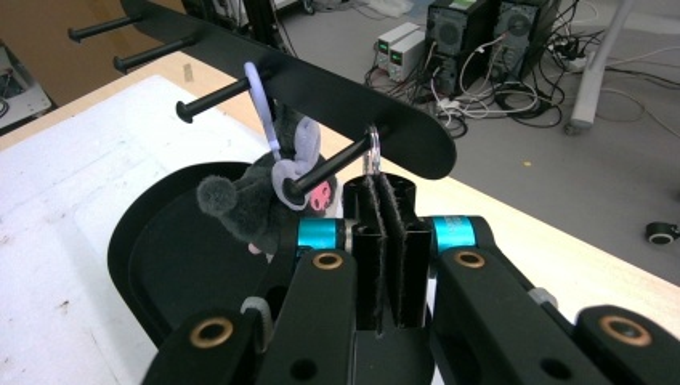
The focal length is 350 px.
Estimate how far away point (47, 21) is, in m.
1.411
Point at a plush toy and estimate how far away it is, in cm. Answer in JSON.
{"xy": [241, 201], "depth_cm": 15.5}
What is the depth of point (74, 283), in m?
0.307
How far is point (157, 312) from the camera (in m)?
0.278
